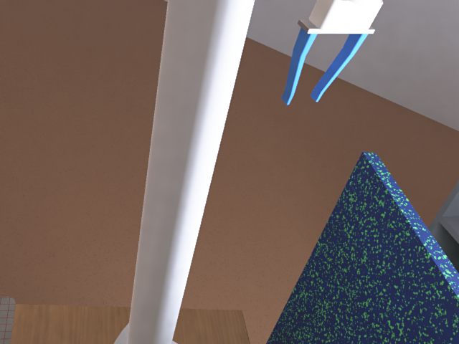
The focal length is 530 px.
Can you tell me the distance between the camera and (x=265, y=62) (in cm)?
328.3

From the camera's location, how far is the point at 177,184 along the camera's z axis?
35.1cm

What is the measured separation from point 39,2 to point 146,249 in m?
3.056

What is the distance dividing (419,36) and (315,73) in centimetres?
64.7

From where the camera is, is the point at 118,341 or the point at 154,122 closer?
the point at 154,122

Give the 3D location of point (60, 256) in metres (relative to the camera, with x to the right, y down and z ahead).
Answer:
(-0.512, 0.255, 1.595)

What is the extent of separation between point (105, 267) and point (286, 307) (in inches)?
36.06

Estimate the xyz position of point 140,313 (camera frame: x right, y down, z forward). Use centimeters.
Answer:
(-7.9, 12.7, 47.2)

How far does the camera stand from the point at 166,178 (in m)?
0.350

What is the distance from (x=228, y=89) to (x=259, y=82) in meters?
2.757

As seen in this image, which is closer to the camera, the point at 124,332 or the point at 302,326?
the point at 124,332

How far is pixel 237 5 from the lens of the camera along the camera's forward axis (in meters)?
0.266

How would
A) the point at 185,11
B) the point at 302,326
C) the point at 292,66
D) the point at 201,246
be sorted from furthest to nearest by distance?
the point at 201,246 > the point at 302,326 > the point at 292,66 > the point at 185,11

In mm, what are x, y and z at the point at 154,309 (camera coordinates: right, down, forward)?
(-65, 121, 460)

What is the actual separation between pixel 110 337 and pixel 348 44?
494mm

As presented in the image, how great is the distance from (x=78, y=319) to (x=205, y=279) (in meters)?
0.993

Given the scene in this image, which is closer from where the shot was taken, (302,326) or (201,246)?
(302,326)

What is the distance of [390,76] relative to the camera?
128.79 inches

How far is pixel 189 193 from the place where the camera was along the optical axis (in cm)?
35.9

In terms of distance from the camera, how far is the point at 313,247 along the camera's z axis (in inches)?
76.93

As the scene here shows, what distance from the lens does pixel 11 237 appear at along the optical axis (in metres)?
1.602

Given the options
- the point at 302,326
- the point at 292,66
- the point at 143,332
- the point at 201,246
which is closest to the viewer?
the point at 143,332

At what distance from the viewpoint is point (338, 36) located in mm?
3300
